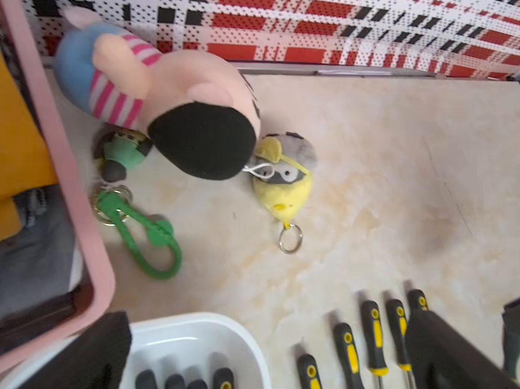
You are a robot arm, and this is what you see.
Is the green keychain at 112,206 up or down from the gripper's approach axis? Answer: down
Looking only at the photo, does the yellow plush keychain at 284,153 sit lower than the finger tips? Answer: no
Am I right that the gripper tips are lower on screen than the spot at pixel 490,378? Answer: no
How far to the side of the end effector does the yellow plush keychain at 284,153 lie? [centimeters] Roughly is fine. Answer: right 2 cm
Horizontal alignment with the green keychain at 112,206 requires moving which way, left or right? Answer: left
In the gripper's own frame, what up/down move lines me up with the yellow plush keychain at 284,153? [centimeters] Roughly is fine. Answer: down 4 cm
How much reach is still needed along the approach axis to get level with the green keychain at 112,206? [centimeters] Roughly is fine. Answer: 15 cm
